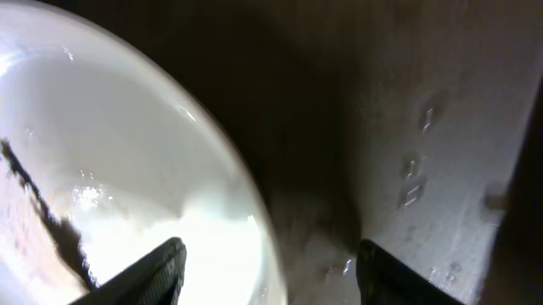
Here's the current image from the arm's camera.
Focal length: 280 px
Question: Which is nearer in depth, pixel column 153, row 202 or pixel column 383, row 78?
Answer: pixel column 383, row 78

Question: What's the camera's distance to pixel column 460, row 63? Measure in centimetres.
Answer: approx. 8.2 cm

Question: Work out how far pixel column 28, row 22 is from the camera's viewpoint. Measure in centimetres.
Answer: approx. 9.8 cm

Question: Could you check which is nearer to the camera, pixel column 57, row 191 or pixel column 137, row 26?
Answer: pixel column 137, row 26

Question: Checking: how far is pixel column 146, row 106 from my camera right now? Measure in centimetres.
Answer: approx. 10.3 cm

